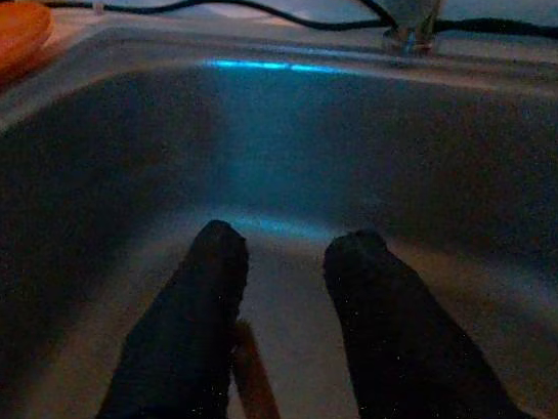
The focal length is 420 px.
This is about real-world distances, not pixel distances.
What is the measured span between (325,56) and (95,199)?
8.14 inches

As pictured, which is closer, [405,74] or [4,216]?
[4,216]

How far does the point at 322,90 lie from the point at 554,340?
0.262 m

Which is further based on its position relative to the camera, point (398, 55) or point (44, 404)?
point (398, 55)

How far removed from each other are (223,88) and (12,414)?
0.884 feet

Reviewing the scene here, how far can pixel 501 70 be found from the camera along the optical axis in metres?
0.295

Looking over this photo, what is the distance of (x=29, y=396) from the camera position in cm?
25.5

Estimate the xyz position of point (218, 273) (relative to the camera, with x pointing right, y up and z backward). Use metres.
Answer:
(-0.012, -0.012, -0.079)

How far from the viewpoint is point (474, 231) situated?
0.336 metres

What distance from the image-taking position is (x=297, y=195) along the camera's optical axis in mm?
358

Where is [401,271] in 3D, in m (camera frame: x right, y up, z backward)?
(0.024, -0.012, -0.082)

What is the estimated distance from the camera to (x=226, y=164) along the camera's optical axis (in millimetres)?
350

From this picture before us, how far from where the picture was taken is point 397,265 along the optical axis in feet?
0.275

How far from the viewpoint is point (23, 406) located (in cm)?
25.1

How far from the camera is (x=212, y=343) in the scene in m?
0.063

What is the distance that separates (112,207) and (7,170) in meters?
0.093

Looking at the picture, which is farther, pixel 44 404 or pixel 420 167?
pixel 420 167

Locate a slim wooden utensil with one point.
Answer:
(257, 400)
